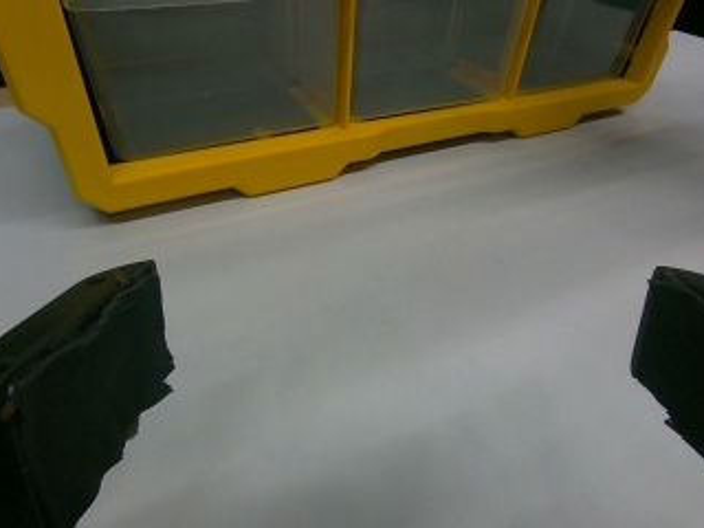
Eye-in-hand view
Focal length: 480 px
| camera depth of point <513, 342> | 184 mm |
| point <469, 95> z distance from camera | 295 mm |
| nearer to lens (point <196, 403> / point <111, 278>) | Point <111, 278> |
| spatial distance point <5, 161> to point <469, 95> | 267 mm |
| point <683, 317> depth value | 71 mm |
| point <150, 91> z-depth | 205 mm |
